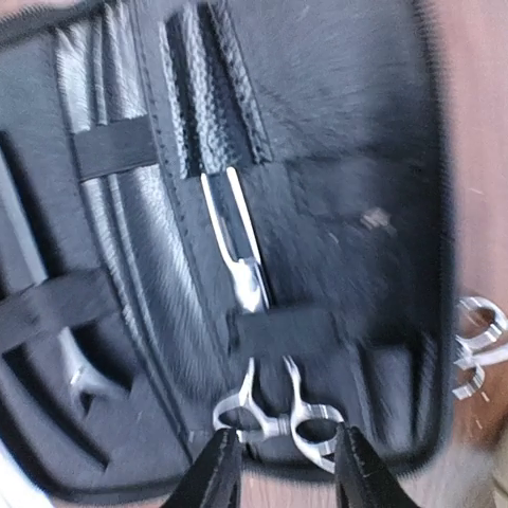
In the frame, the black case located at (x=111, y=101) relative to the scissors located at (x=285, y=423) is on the left.
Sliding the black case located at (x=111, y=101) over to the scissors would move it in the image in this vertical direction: down.
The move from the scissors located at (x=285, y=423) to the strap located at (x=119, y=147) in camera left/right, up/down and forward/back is 55 millimetres left, 106 millimetres up and 31 millimetres back.
